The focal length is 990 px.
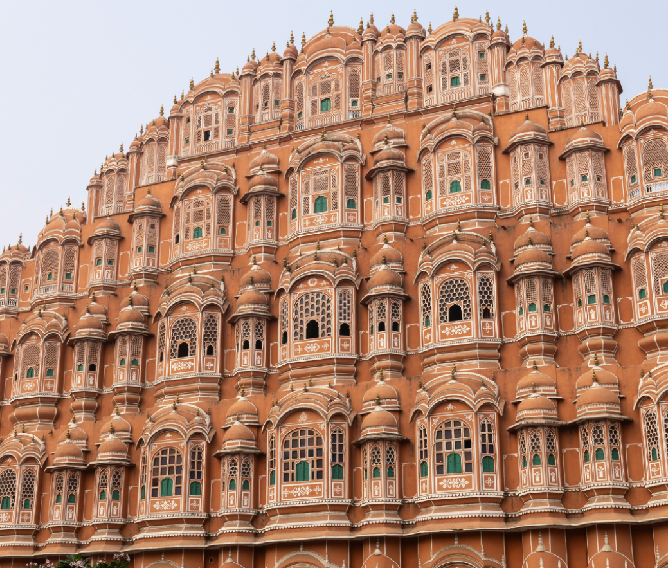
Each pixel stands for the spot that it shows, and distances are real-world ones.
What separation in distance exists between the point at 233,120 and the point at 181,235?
657cm

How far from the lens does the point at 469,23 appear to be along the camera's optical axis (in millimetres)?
43348

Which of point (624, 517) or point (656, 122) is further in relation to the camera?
point (656, 122)

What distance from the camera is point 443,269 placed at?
123 ft

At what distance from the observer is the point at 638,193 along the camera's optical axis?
37167 mm

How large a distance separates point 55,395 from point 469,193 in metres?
19.7

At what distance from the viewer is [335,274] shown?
127 feet

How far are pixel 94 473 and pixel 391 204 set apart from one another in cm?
1612

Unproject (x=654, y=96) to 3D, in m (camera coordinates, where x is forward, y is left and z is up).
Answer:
(38.33, -12.34, 7.24)

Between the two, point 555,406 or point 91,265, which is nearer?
point 555,406

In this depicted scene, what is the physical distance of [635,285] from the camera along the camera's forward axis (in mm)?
35293

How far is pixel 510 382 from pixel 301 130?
1599cm

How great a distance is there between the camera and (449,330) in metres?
36.7

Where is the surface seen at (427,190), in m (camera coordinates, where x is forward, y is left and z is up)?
(40.46, -3.80, 3.80)

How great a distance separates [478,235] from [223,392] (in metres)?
11.9

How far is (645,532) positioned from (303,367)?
1388 centimetres

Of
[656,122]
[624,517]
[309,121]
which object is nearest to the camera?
[624,517]

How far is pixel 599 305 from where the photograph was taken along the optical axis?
35.2 m

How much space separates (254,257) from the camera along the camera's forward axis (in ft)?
137

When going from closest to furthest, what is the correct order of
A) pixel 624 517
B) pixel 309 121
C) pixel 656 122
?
1. pixel 624 517
2. pixel 656 122
3. pixel 309 121

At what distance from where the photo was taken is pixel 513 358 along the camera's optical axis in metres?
36.2

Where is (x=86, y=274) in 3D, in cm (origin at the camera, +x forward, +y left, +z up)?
(4604, 1152, 45)

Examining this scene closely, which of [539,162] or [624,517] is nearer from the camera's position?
[624,517]
